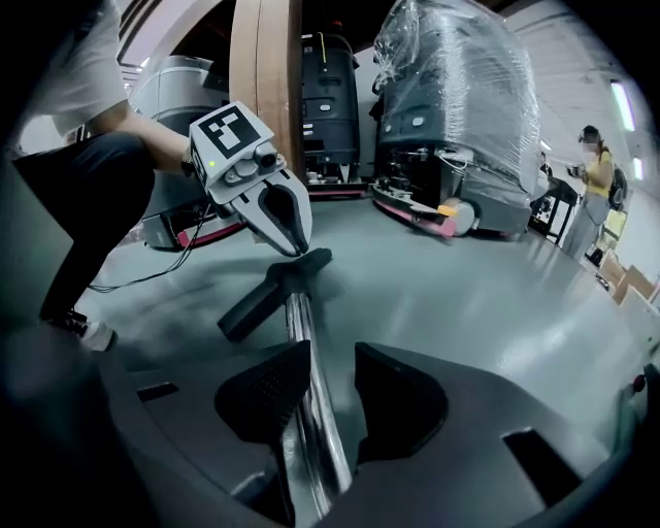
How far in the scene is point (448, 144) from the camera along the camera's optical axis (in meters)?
0.35

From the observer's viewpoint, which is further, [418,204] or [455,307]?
[418,204]

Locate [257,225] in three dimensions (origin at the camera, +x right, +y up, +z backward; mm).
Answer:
(-86, 47, -168)

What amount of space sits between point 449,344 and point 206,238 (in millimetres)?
703

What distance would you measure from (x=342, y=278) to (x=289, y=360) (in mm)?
251

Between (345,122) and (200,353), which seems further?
(345,122)

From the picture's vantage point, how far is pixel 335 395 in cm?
14.8

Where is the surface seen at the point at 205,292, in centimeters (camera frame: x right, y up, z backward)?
(-27.1, -5.8, -28.2)

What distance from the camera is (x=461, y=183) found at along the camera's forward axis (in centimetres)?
39.1

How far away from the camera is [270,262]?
14.60 inches

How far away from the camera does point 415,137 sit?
448 mm

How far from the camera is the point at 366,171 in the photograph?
1.32m

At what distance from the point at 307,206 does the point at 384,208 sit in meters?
0.68

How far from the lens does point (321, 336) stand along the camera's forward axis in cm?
21.4

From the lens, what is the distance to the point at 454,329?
207mm

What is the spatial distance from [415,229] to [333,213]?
0.35 meters

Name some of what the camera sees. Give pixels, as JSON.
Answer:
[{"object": "wand", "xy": [322, 421]}]

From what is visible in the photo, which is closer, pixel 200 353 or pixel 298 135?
pixel 200 353
